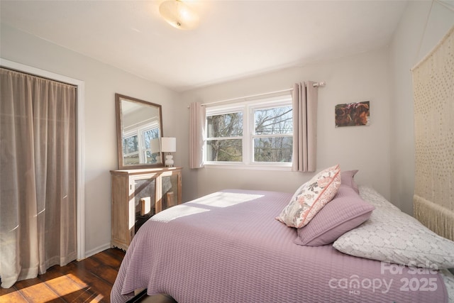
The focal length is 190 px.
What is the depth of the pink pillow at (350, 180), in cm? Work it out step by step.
Opposite edges: (357, 169), (357, 193)
Physical span: about 22.9 cm
Apparent span = 193 - 169 = 24 px
Distance = focal length * physical span / apparent span = 190 * 22.9 / 24 = 181.3 cm
